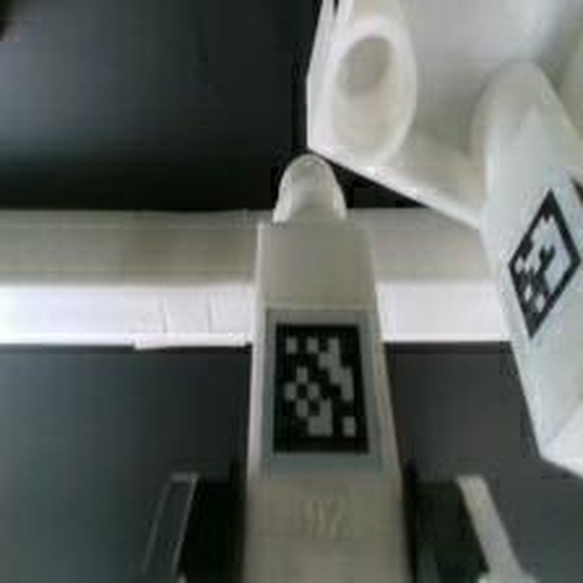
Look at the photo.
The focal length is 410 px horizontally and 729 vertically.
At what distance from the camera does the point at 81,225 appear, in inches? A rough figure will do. 8 in
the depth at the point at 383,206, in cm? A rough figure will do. 20 cm
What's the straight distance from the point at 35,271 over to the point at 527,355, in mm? 193 mm
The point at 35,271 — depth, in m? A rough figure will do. 0.18 m
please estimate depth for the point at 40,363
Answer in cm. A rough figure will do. 24 cm
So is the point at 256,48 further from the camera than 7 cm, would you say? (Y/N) Y
